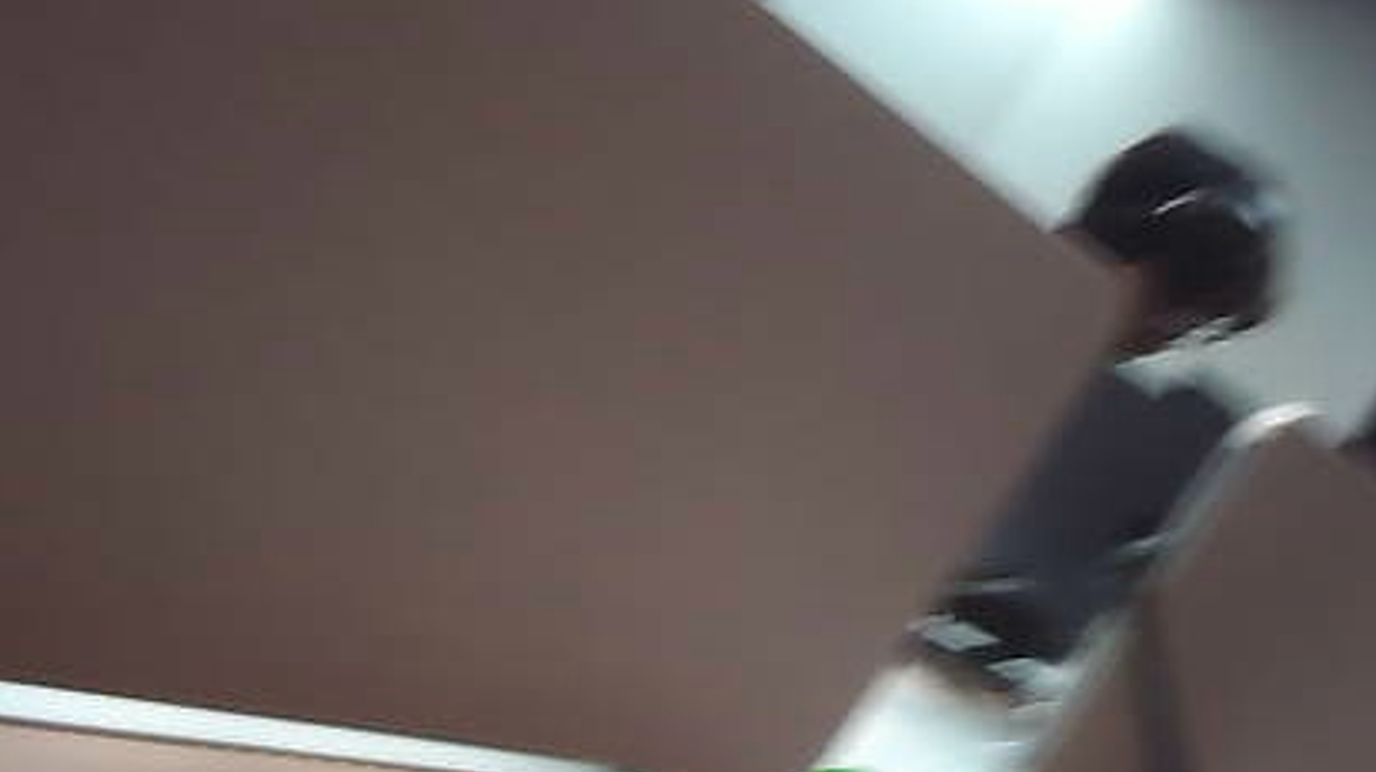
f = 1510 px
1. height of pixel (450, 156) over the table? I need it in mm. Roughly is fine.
approx. 244 millimeters
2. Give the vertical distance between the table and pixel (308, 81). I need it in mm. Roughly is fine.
approx. 245 millimeters
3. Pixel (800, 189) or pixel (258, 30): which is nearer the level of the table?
pixel (258, 30)
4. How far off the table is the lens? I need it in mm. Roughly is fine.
approx. 289 millimeters
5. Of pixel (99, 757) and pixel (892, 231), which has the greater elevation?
pixel (892, 231)
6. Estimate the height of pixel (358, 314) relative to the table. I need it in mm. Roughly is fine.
approx. 184 millimeters
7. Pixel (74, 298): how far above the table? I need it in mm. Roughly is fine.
approx. 158 millimeters
